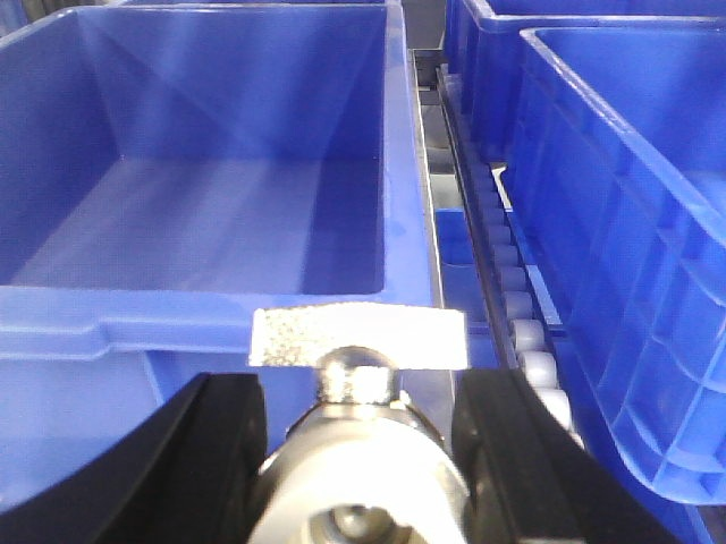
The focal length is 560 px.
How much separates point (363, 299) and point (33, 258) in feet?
1.357

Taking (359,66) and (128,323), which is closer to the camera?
(128,323)

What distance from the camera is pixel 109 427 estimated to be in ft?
0.818

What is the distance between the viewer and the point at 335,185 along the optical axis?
608 millimetres

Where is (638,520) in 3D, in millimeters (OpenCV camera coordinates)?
(35, 33, 69)

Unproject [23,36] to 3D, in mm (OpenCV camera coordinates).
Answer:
(-285, -185, 498)

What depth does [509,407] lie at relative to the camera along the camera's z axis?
95 millimetres

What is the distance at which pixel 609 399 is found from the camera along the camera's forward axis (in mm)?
357

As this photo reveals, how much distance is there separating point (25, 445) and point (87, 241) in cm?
29.8

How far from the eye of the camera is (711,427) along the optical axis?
0.285 m

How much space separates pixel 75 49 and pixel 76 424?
1.535 feet

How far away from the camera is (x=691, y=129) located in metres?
0.599

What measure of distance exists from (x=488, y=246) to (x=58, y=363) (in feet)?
1.321

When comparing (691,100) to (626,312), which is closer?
(626,312)

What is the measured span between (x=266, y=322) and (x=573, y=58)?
0.550 metres

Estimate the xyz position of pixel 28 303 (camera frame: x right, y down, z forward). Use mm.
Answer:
(-116, 20, 206)

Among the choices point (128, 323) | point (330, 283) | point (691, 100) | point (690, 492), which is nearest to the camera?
point (128, 323)

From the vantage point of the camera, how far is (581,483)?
0.076m

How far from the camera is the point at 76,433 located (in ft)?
0.835

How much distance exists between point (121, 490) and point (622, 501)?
6.4cm

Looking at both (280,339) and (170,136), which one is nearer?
(280,339)

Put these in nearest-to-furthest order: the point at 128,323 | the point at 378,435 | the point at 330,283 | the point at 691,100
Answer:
the point at 378,435, the point at 128,323, the point at 330,283, the point at 691,100

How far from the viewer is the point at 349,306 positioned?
10.5cm
